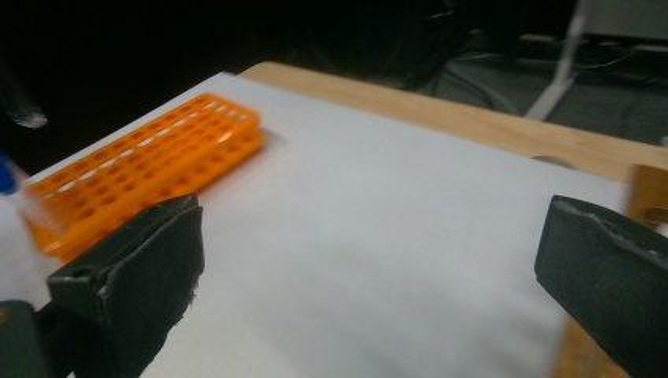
What's the range from the camera to the point at x=148, y=199?
Answer:
Estimated at 34.2 cm.
Checking: how far is the point at x=448, y=363 from my camera right now?
Answer:
Estimated at 21.9 cm.
Using depth, how far is the point at x=511, y=27 from the point at x=448, y=363?
Answer:
They're about 165.7 cm apart.
Which is the more faraway one, the point at x=638, y=336 or the point at x=511, y=27?
Answer:
The point at x=511, y=27, by depth.
How far away does the point at x=482, y=232 sit from the point where this was shot?
Answer:
It's about 28.7 cm away.
In this picture, how far from the camera is the point at x=49, y=211?
Answer:
The depth is 30.5 cm.
How far is the point at x=175, y=211 from me, looking through this camera?
Answer:
Roughly 7.6 cm from the viewpoint.
The point at x=638, y=336 from the point at x=482, y=232, distance?
Answer:
It comes to 23.6 cm.
